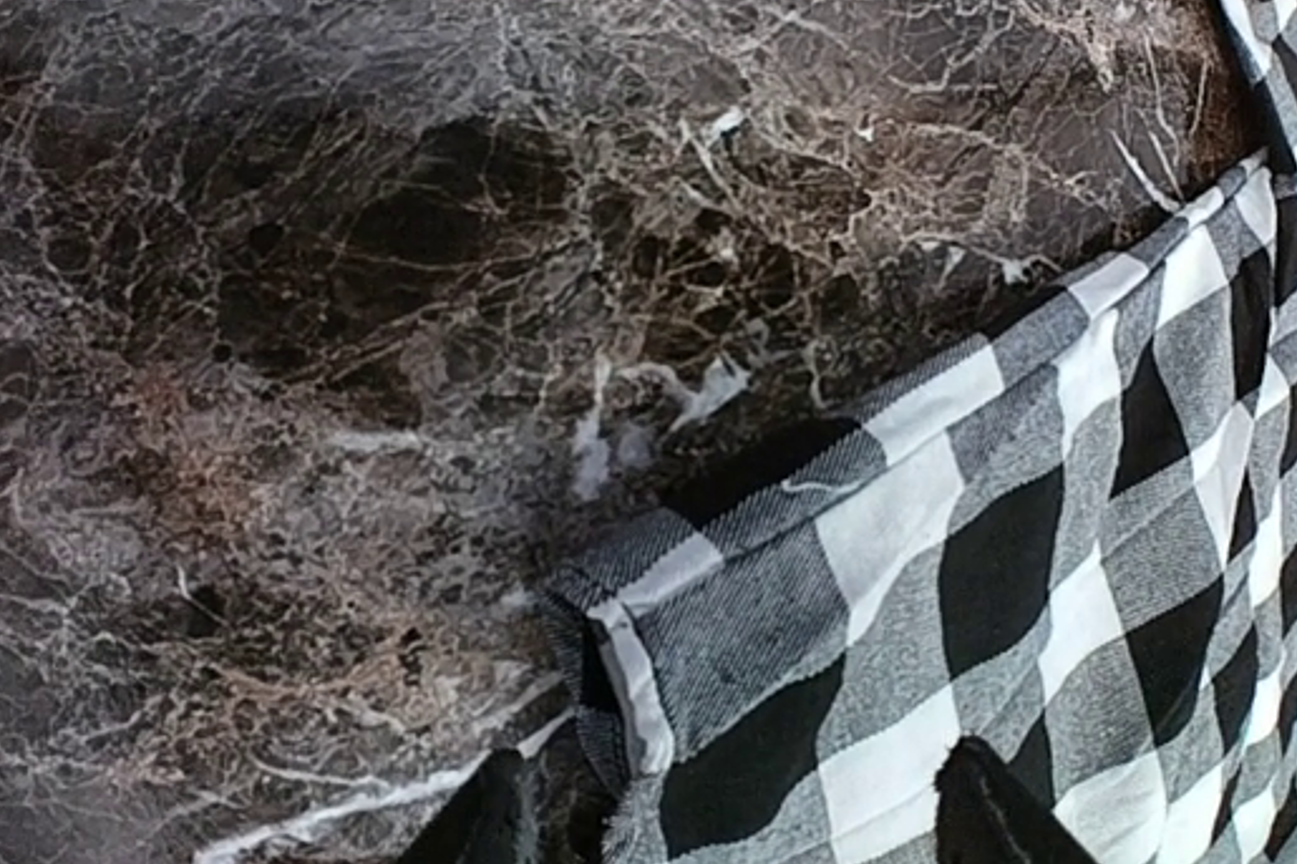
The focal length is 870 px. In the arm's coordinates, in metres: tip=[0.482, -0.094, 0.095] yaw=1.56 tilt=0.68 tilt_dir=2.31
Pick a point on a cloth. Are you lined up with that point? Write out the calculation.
Cloth: at (1111, 545)
Spot straight below the gripper: (534, 620)
Offset right in the picture ≈ 0.157 m
Offset up in the picture ≈ -0.005 m, after correcting for the viewing angle (in raw pixels, the point is above the landing spot)
Picture right, in the arm's axes = (cos(yaw), sin(yaw)) = (cos(1.56), sin(1.56)) = (0.011, 1.000)
Picture up, in the arm's axes = (-sin(yaw), cos(yaw)) = (-1.000, 0.011)
Move = offset right · picture right + offset up · picture up = 0.157 · (0.011, 1.000) + (-0.005) · (-1.000, 0.011) = (0.007, 0.157) m
Goal = tip + move = (0.482, -0.094) + (0.007, 0.157) = (0.489, 0.063) m
Length of the move = √(0.007² + 0.157²) = 0.157 m
Lined up (within 0.02 m)? 0.157 ≥ 0.02, so no
